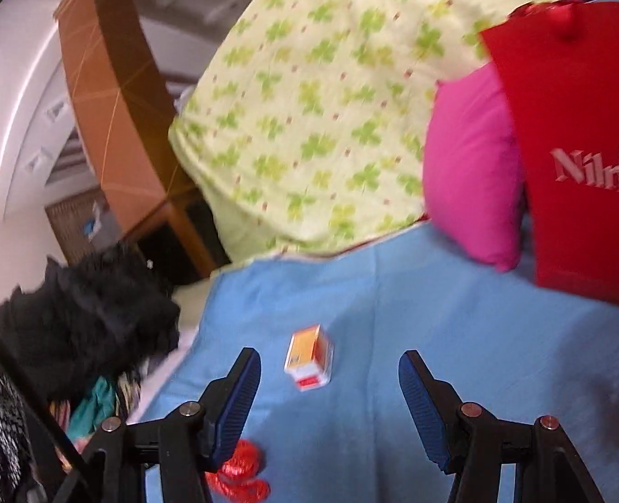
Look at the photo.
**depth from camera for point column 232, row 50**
about 1009mm

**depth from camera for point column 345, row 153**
about 1013mm

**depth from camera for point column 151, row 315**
about 754mm

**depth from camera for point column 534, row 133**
about 210mm

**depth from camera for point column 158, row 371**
about 685mm

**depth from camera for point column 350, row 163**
about 1003mm

